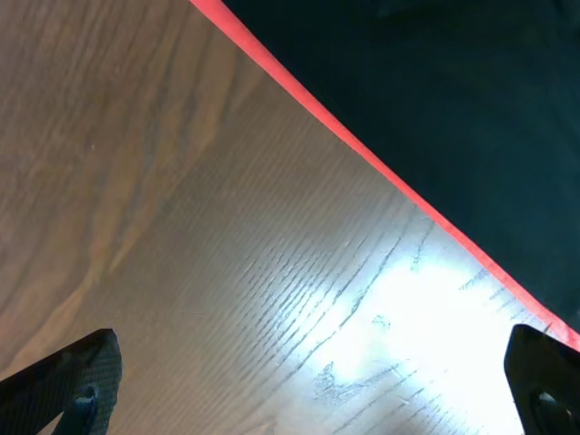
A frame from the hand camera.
How much more distant from the viewpoint is the spot at pixel (x=506, y=392) than the spot at pixel (x=451, y=163) in inches? Tell me briefly.
=> 2.2 inches farther.
is the camera less than 30 inches away from the spot at pixel (x=168, y=347)
Yes or no?
=> Yes.
Need to know if the spot at pixel (x=352, y=44) is further from the camera than the spot at pixel (x=564, y=376). Yes or no?
=> Yes.
Distance, the spot at pixel (x=352, y=44) to the spot at pixel (x=506, y=392) in inches? Tell me briefly.
=> About 12.1 inches, straight-line.
quick q: the spot at pixel (x=428, y=328) under 6 inches from the cam? Yes or no?
=> No.
Is it more than 20 inches from the camera to the spot at pixel (x=230, y=399)? Yes or no?
=> No.
